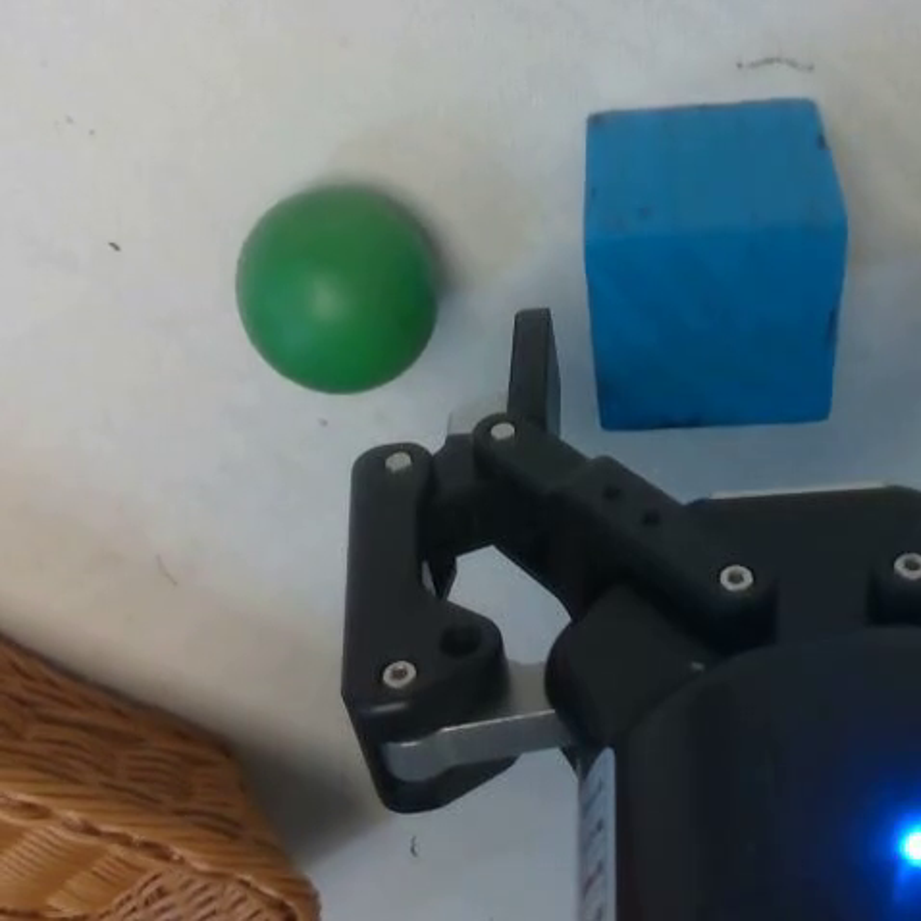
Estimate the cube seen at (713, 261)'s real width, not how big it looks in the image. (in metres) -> Around 0.05 meters
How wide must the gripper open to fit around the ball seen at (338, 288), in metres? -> Around 0.04 meters
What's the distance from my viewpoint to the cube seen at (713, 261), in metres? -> Around 0.22 meters
